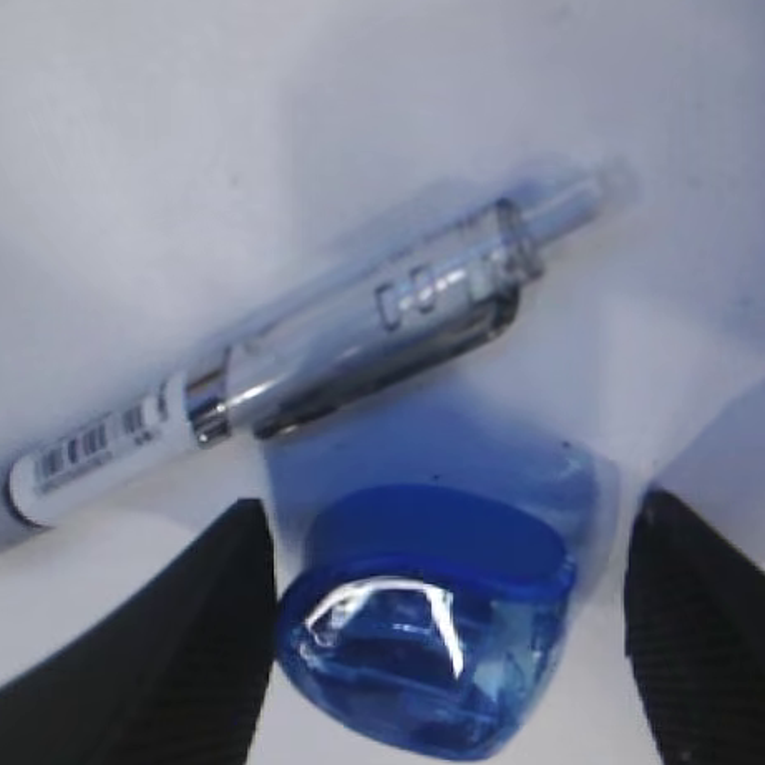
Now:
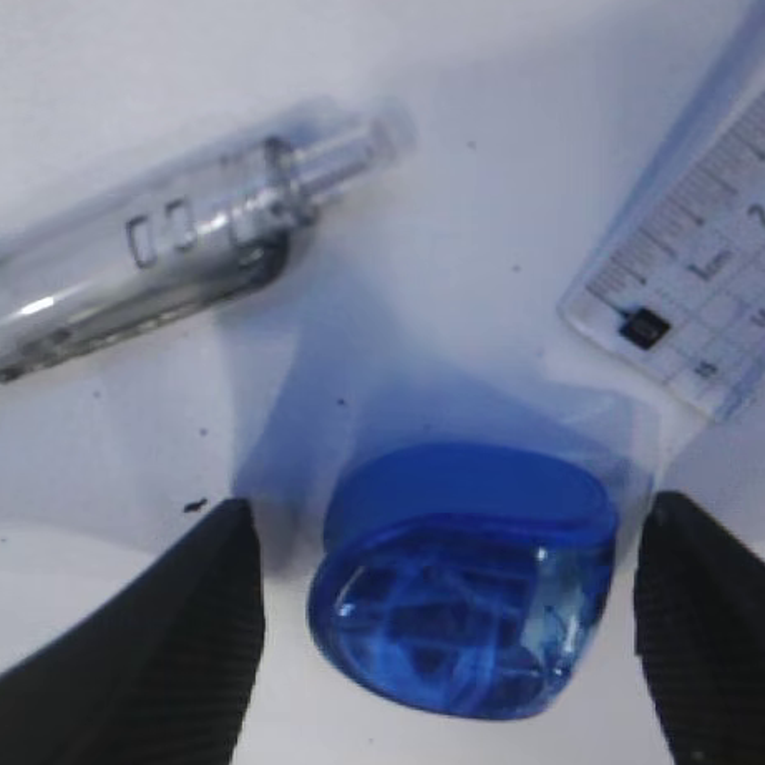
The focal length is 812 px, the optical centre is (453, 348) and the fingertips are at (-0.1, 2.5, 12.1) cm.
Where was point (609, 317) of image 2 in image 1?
out of view
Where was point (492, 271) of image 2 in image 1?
[714, 307]
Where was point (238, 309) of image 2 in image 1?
[477, 357]
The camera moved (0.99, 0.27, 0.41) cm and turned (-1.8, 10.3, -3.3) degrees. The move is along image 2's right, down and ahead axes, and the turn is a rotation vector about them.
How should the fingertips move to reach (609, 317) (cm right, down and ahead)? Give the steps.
Match in image 1: out of view, so can't triangulate
Depth ~ 10.6 cm
Right of the camera = (x - centre x) * depth / focal length = (609 - 453) * 10.6 / 812 = 2.0 cm
Down from the camera = (y - centre y) * depth / focal length = (317 - 348) * 10.6 / 812 = -0.4 cm
From the fingertips = (right, down, depth) - fingertips = (2.0, -0.4, 10.6) - (-0.1, 2.5, 12.1) = (2.1, -2.9, -1.5) cm
Between the fingers? no
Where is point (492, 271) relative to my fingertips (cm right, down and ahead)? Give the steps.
Match in image 1: (714, 307)
Lens distortion: small
Corrected for the turn = (714, 307) rotated by (1.8, -10.3, 3.3) degrees = (563, 294)
Disparity in x = 563 - 492 = 71 px
Pixels from centre = 563 - 453 = 110 px
Depth = (focal length * move right - pixels from centre * move ahead) / disparity = (812 * 0.99 - 110 * 0.41) / 71 = (803.88 - 45.1) / 71 = 758.78 / 71 = 10.7 cm
Right of the camera = (x - centre x) * depth / focal length = (492 - 453) * 10.7 / 812 = 0.5 cm
Down from the camera = (y - centre y) * depth / focal length = (271 - 348) * 10.7 / 812 = -1.0 cm
From the fingertips = (right, down, depth) - fingertips = (0.5, -1.0, 10.7) - (-0.1, 2.5, 12.1) = (0.6, -3.5, -1.4) cm
Between the fingers? no
